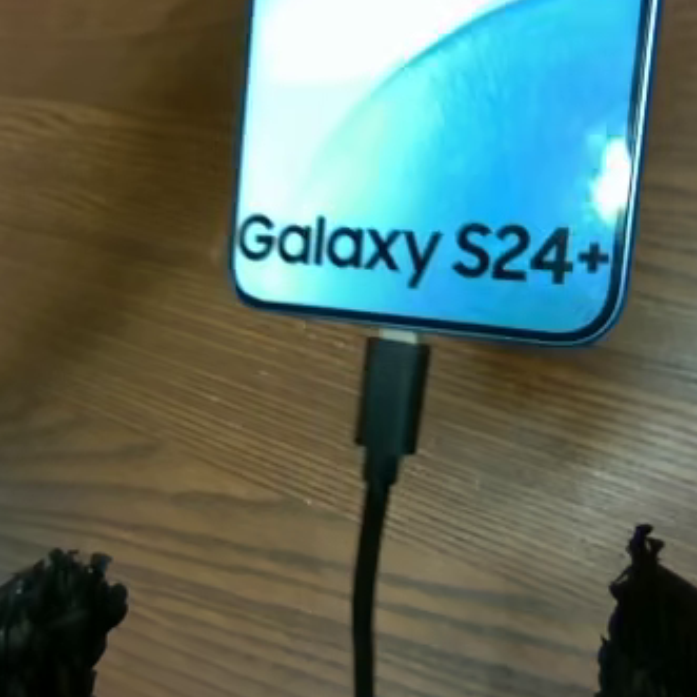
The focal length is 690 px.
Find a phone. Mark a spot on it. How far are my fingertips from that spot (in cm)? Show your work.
Where the fingertips would meet: pixel (363, 593), depth ≈ 9.5 cm
Phone: pixel (443, 135), depth ≈ 11.4 cm
Forward = object depth − fingertip depth = 11.4 − 9.5 = 1.9 cm
Right of the fingertips ≈ 1.3 cm
Down from the fingertips ≈ -6.9 cm
Distance = √(forward² + right² + down²) = √(1.9² + 1.3² + (-6.9)²) = 7.3 cm
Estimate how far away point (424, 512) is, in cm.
25.7
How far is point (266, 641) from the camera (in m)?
0.269
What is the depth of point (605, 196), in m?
0.103
